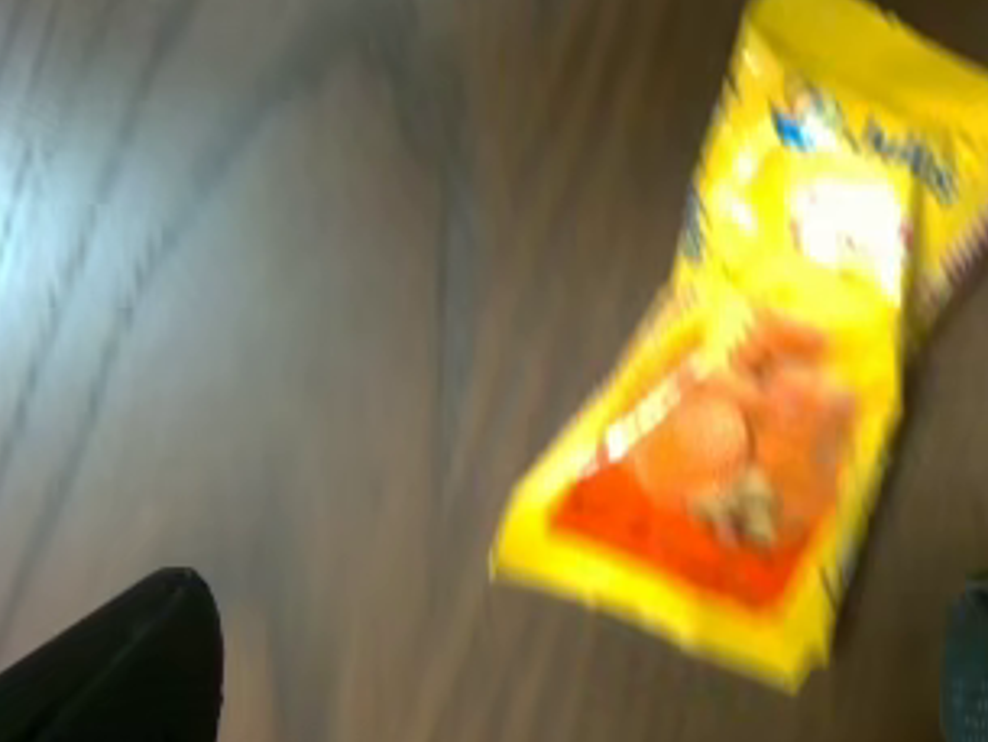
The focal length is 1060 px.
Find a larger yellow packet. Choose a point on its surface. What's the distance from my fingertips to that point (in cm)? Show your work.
Where the fingertips would meet: at (564, 650), depth: about 9.5 cm
Larger yellow packet: at (694, 497), depth: about 18.9 cm
Ahead = object depth - fingertip depth = 18.9 - 9.5 = 9.4 cm
Right of the fingertips: about 2.3 cm
Down from the fingertips: about 0.7 cm
Straight-line distance = sqrt(ahead^2 + right^2 + down^2) = sqrt(9.4^2 + 2.3^2 + 0.7^2) = 9.7 cm
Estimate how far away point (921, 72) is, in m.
0.198
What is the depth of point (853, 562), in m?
0.214
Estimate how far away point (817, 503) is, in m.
0.191
